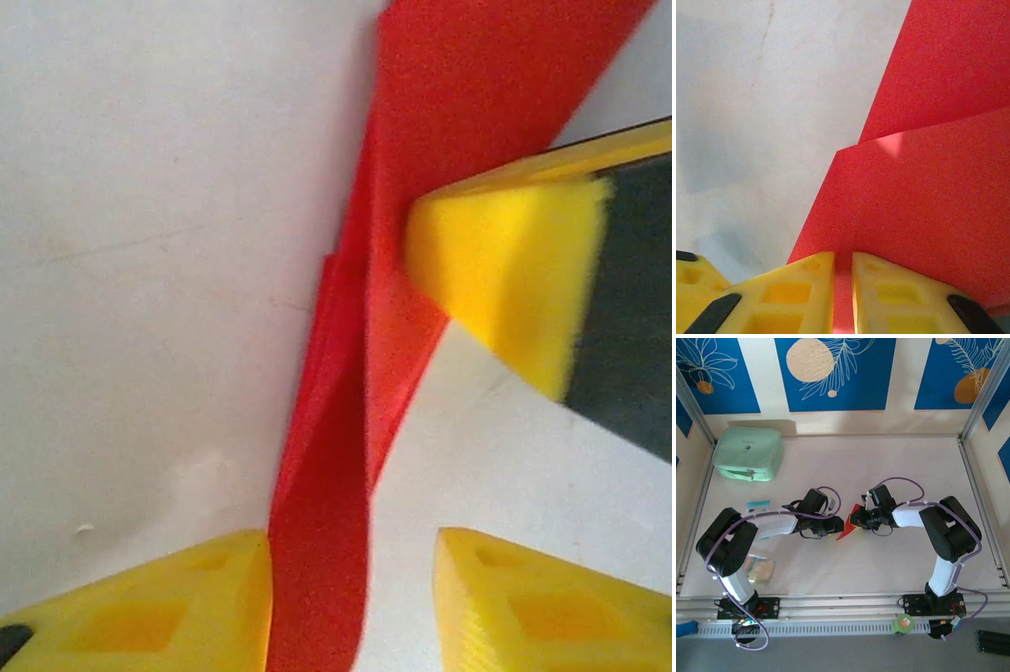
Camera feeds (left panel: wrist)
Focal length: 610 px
Distance from the fingertips to the paper at column 340, row 474: 0.031 m.
